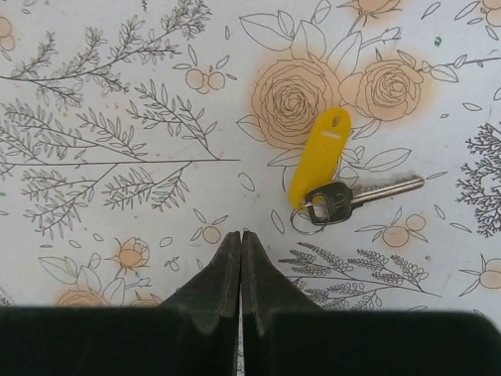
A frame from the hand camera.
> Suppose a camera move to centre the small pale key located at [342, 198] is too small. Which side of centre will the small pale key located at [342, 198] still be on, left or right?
Right.
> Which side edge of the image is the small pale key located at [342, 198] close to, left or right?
Right.
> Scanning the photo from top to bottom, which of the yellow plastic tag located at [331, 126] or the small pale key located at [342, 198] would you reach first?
The yellow plastic tag.
